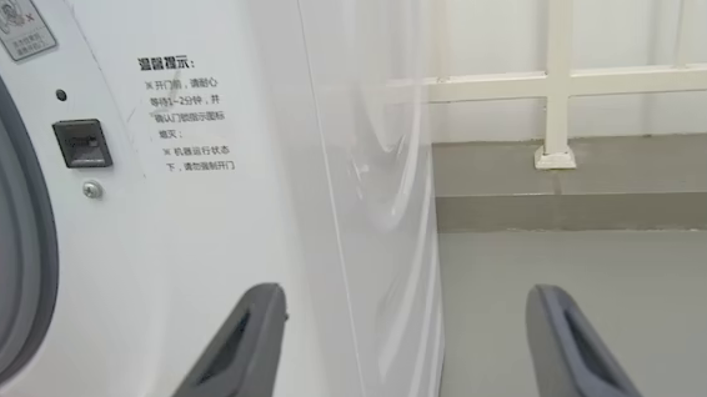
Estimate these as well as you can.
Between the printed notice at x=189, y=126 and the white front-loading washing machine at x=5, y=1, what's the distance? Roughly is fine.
around 10 centimetres
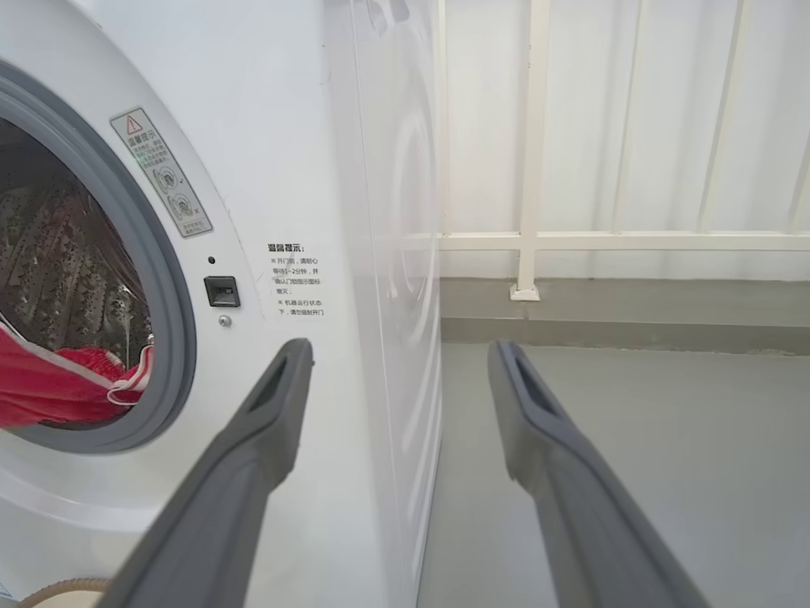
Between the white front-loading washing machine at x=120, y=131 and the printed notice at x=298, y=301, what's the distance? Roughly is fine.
around 15 centimetres
